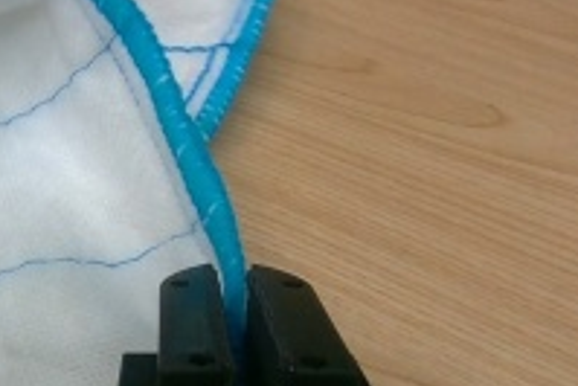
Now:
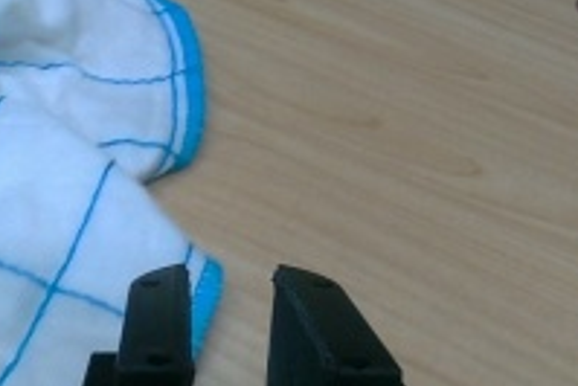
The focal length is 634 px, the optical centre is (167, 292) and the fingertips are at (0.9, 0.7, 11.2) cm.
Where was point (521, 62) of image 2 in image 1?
out of view
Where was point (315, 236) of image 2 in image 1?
[303, 221]
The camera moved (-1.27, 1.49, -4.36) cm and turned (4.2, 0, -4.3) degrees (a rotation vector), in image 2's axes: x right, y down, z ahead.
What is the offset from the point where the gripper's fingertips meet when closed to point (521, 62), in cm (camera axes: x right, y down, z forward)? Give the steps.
Match in image 1: out of view, so can't triangulate
Depth ≈ 28.3 cm
Right of the camera ≈ 16.0 cm
Down from the camera ≈ -10.4 cm
From the fingertips = (right, down, depth) − fingertips = (16.0, -10.4, 28.3) − (0.9, 0.7, 11.2) = (15.1, -11.1, 17.1) cm
Would closing now pinch that exact spot? no
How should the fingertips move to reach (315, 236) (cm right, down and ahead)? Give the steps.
Match in image 1: (303, 221)
Lens distortion: small
Without the rotation = (303, 221) rotated by (-4.2, 0, 4.3) degrees = (306, 278)
Shift in y = 278 − 236 = 42 px
Pixels from centre = 278 − 292 = -14 px
Depth = (focal length × move down − pixels from centre × move ahead) ÷ shift = (634 × 1.49 − (-14) × (-4.36)) ÷ 42 = (944.66 − 61.04) ÷ 42 = 883.62 ÷ 42 = 21.0 cm
Right of the camera = (x − centre x) × depth ÷ focal length = (315 − 167) × 21.0 ÷ 634 = 4.9 cm
Down from the camera = (y − centre y) × depth ÷ focal length = (236 − 292) × 21.0 ÷ 634 = -1.9 cm
From the fingertips = (right, down, depth) − fingertips = (4.9, -1.9, 21.0) − (0.9, 0.7, 11.2) = (4.0, -2.6, 9.8) cm
Would closing now pinch that exact spot? no
